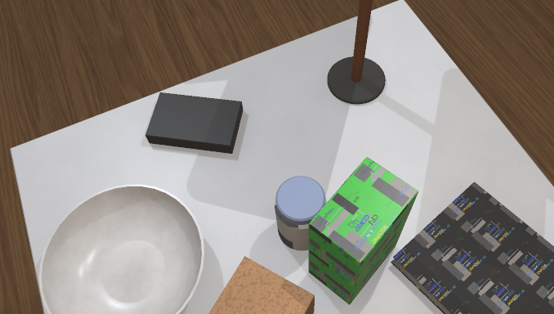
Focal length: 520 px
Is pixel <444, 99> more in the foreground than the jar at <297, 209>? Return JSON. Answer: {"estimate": false}
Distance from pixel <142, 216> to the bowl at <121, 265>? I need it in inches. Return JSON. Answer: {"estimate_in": 2.6}
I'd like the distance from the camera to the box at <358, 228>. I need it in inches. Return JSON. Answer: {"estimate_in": 19.7}
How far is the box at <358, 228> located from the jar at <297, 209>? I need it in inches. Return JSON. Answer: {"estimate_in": 3.8}
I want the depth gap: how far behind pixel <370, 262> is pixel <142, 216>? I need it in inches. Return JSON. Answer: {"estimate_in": 5.5}
